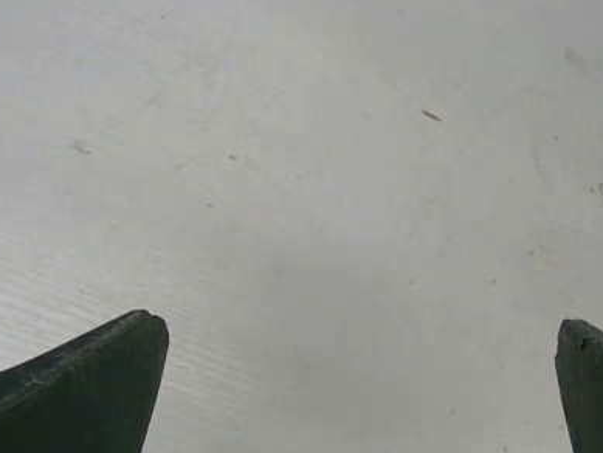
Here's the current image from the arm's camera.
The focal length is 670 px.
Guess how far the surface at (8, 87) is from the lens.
about 32.9 cm
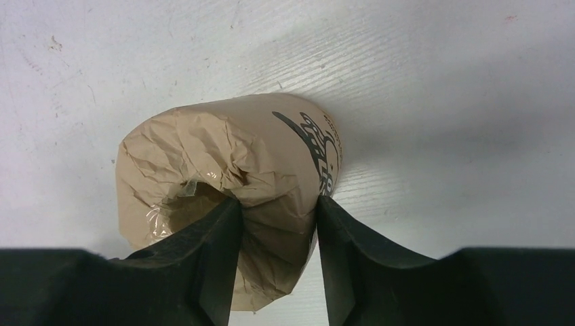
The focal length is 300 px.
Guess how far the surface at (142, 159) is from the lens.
about 13.0 cm
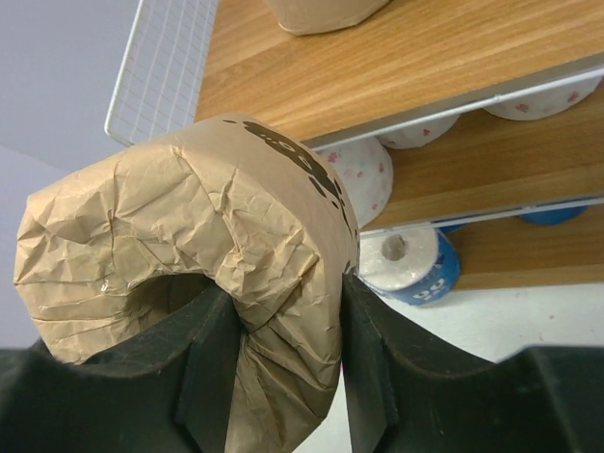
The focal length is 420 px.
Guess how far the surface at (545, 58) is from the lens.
about 19.6 cm
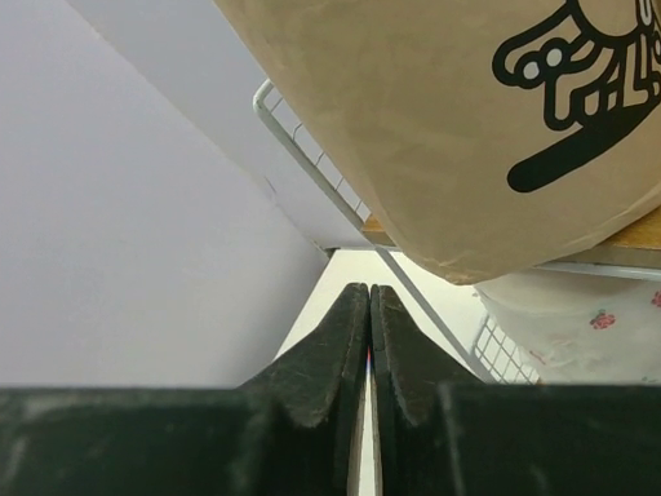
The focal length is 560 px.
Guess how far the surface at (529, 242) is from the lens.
about 14.4 cm
